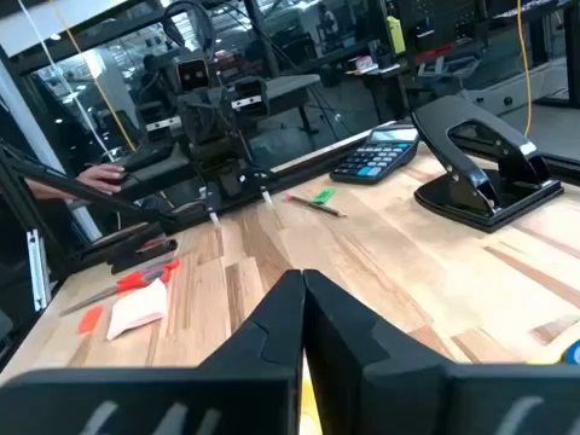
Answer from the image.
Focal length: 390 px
What depth does the camera see the surface at column 427, row 59 at (feet)? Roughly is fine.
Answer: 8
What depth does the camera see the surface at column 199, row 204 at (feet)? Roughly is fine.
Answer: 3
What depth does the camera see the surface at column 17, row 57 at (feet)? Roughly is fine.
Answer: 11
What depth does the camera see the surface at column 99, row 36 at (feet)? Roughly is fine.
Answer: 11
What depth does the camera see the surface at column 290, row 53 at (feet)? Roughly is fine.
Answer: 11
What depth does the camera see the surface at column 517, row 337 at (feet)? Roughly is fine.
Answer: 1
Work out how far the surface at column 133, row 92 is from the camera's viewpoint. In feet, please. Roughly is fine.
Answer: 12
